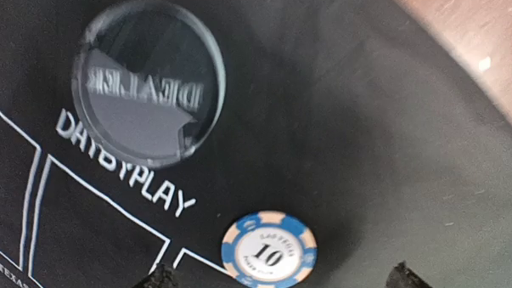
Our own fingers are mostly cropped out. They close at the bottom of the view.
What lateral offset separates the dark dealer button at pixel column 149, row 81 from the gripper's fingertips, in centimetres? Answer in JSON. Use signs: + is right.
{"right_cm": -5.1}
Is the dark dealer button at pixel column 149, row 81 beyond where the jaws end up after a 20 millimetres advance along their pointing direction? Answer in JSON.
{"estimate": true}
